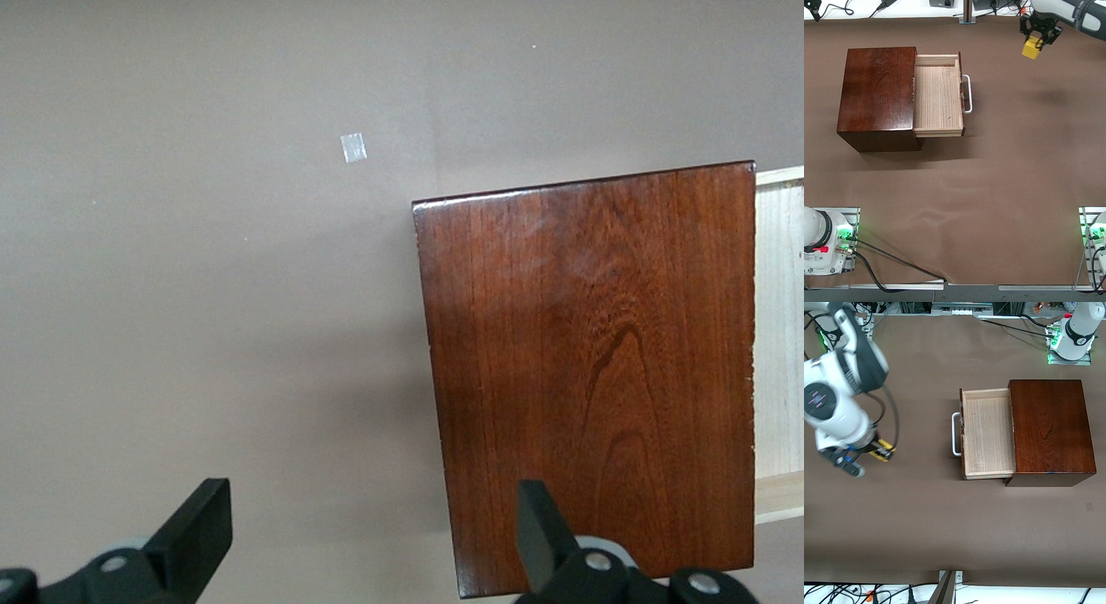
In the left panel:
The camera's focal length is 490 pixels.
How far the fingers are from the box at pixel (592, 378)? About 0.271 m.
